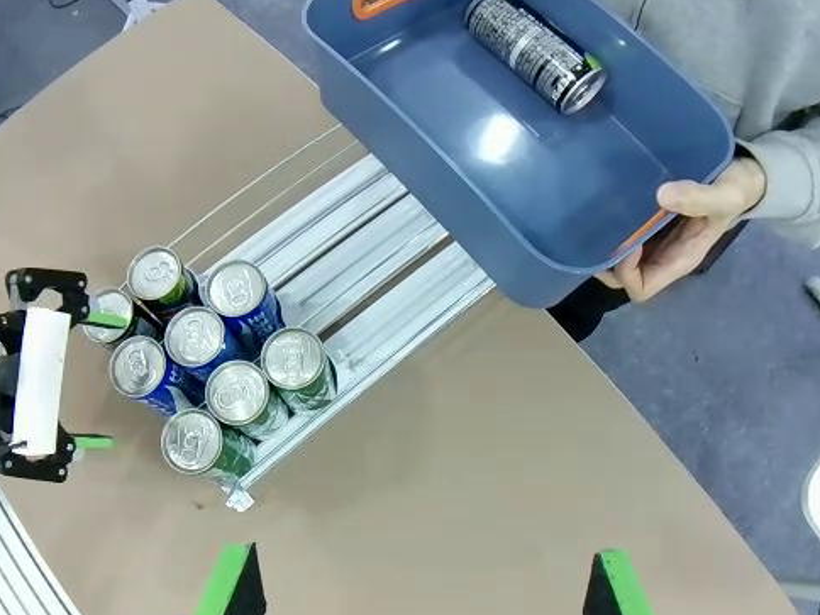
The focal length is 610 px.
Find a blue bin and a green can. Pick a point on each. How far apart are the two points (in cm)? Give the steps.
Blue bin: pixel (544, 193), depth ≈ 43.7 cm
Green can: pixel (199, 444), depth ≈ 46.2 cm
Difference across the image ≈ 32.9 cm
Depth difference = 46.2 − 43.7 = 2.5 cm
Total distance = √(difference across the image² + depth difference²) = √(32.9² + 2.5²) = 33.0 cm
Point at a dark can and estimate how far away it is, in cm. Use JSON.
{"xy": [519, 36], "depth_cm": 41.4}
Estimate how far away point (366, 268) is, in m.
0.641
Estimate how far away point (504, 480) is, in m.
0.608
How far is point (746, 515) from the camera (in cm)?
151.9
